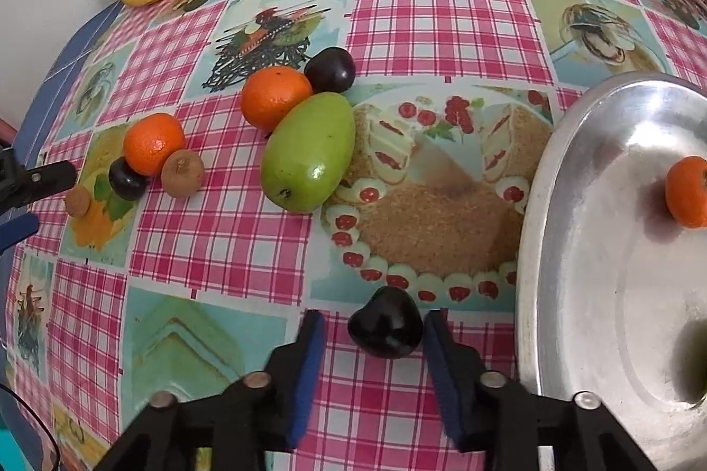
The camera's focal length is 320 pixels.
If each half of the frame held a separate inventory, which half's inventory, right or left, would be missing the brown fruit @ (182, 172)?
right
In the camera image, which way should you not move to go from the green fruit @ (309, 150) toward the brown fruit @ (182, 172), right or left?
right
